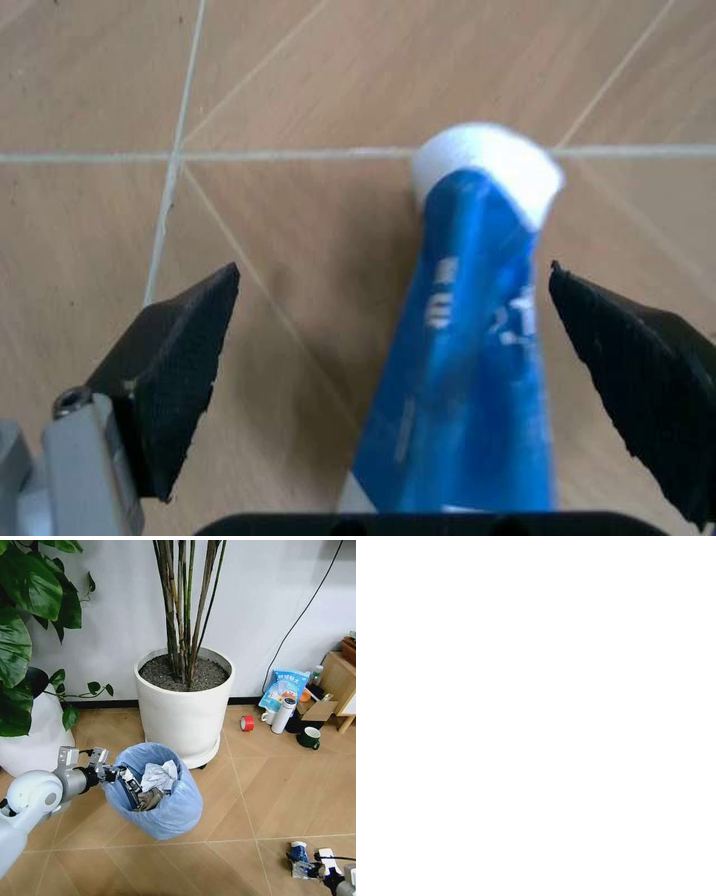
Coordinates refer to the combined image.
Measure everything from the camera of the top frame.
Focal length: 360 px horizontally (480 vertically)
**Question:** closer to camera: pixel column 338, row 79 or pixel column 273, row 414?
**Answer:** pixel column 273, row 414

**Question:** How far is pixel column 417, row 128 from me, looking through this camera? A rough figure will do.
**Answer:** roughly 183 millimetres

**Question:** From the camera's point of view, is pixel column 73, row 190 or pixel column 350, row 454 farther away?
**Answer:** pixel column 73, row 190

